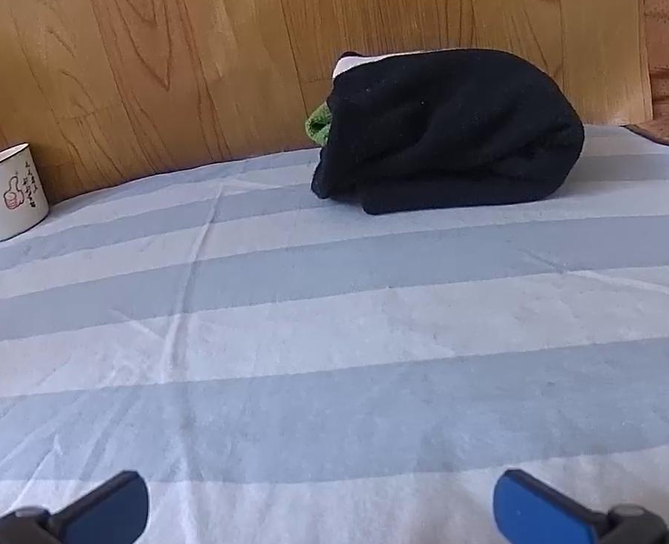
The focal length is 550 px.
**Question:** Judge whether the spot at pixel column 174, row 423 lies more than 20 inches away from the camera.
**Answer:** No

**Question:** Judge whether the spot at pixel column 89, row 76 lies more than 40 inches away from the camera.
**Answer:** No

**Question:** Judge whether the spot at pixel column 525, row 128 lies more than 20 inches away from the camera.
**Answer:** No

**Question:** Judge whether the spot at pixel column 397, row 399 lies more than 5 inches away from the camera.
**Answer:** Yes

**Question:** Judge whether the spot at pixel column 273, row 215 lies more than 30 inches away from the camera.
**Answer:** No

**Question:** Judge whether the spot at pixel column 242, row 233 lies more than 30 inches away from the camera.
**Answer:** No

